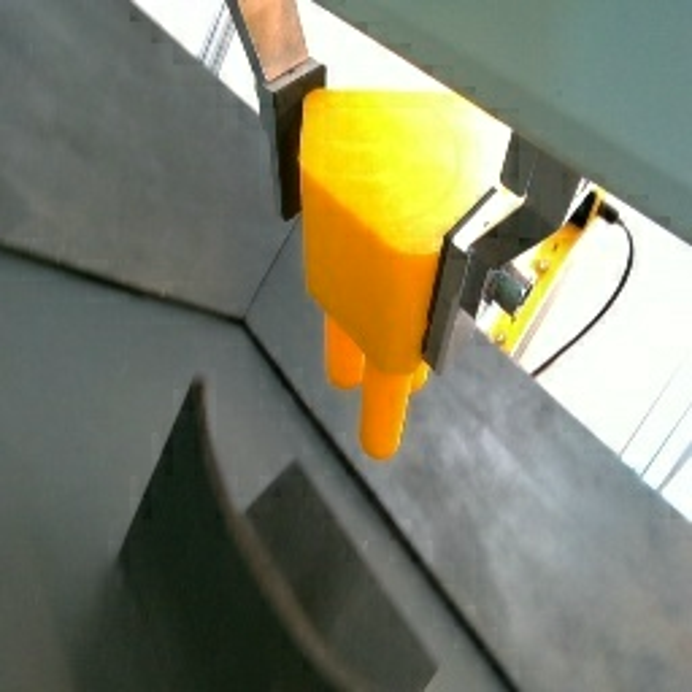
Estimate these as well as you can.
the depth at point 247,285?
1. 80 cm
2. 49 cm
2
What's the depth of point 514,409 in this frame?
1. 21 cm
2. 42 cm
2
How far does the camera sit from point 160,179?
1. 40 cm
2. 59 cm
1
Is point 131,544 nearer the camera than point 412,498, or is it the reverse?
1. point 412,498
2. point 131,544
2
Could you estimate how far point 79,144 is from the camera?
1. 10 cm
2. 34 cm
3. 63 cm
4. 18 cm
2
I want to know how far point 79,144 is from point 412,498.
1. 22 cm
2. 35 cm
2
Determine the distance from point 160,179 to point 682,314.
1. 120 cm
2. 26 cm
3. 56 cm
4. 259 cm
3
